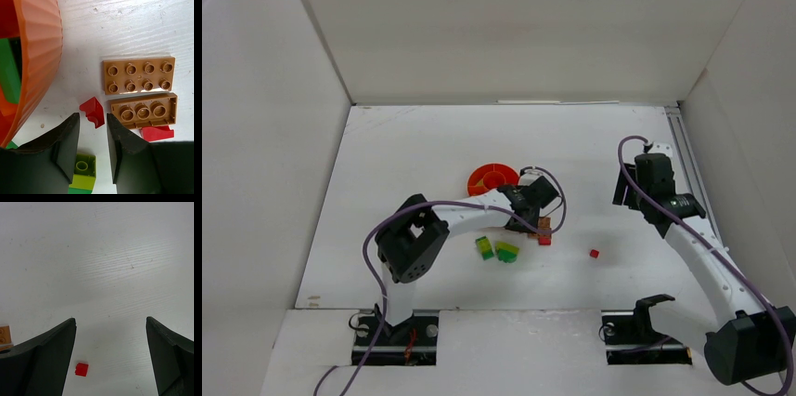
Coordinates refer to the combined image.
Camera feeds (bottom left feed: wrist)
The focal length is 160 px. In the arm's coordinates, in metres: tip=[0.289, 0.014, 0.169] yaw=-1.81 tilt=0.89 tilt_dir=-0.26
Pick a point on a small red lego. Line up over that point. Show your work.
Small red lego: at (81, 369)
Going straight down, the gripper lands at: (112, 311)
Error right in the image: about -0.057 m
Error up in the image: about -0.103 m
Image right, in the arm's axes = (cos(yaw), sin(yaw)) = (cos(-1.81), sin(-1.81)) = (-0.237, -0.972)
Image up, in the arm's axes = (-sin(yaw), cos(yaw)) = (0.972, -0.237)
Move = error right * image right + error up * image up = -0.057 * (-0.237, -0.972) + (-0.103) * (0.972, -0.237) = (-0.087, 0.080) m
Goal = tip + move = (0.289, 0.014) + (-0.087, 0.080) = (0.202, 0.094) m
Length of the move = sqrt((-0.087)^2 + 0.080^2) = 0.118 m
Lined up already (within 0.02 m)? 0.118 >= 0.02, so no
